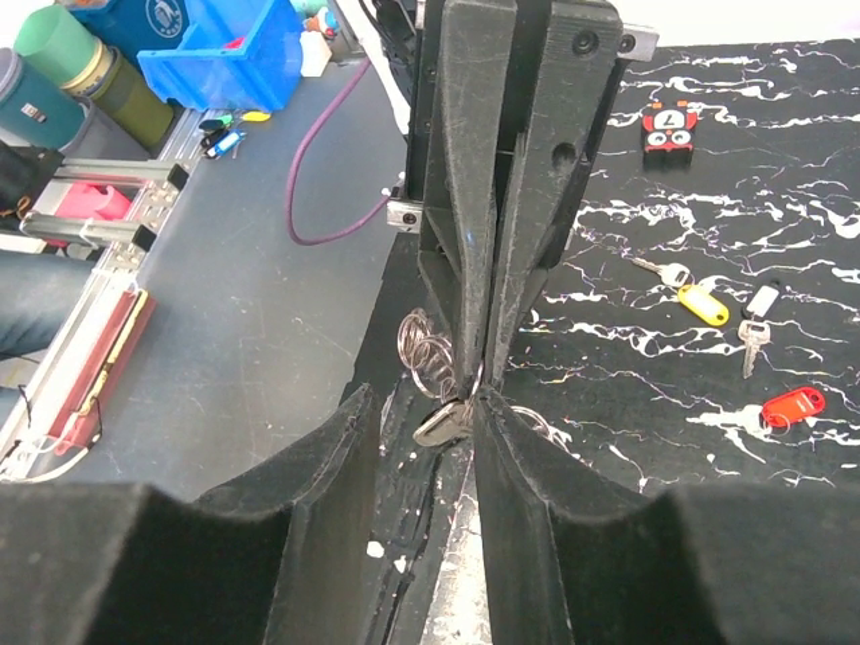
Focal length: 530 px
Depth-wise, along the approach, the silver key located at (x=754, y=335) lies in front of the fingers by 8.3 in.
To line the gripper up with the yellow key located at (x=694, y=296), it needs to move 9.6 in right.
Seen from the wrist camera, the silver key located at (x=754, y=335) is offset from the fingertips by 11.2 in right.
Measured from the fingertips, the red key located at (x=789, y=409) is 15.9 in away.
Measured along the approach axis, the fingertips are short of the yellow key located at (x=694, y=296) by 10.1 in.
